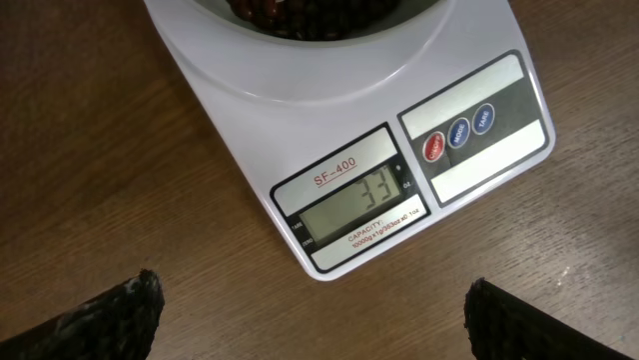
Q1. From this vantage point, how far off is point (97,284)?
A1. ~18.5 centimeters

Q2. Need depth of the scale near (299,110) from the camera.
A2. ~15.4 centimeters

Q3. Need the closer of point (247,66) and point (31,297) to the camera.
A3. point (247,66)

